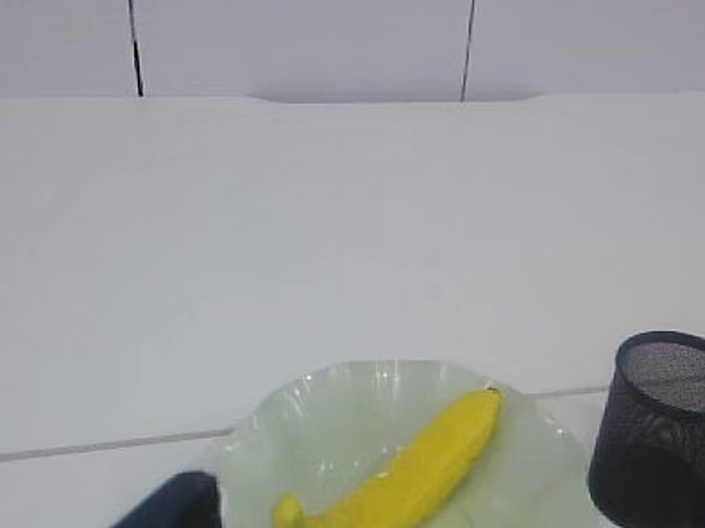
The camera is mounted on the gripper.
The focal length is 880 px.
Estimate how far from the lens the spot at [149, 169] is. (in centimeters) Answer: 93.6 cm
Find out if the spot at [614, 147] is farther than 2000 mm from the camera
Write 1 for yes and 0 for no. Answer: 0
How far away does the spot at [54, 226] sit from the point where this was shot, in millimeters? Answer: 831 mm
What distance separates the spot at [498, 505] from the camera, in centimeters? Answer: 54.1 cm
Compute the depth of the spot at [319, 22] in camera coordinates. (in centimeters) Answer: 108.0 cm
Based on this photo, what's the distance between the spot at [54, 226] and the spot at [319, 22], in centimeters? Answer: 42.4 cm
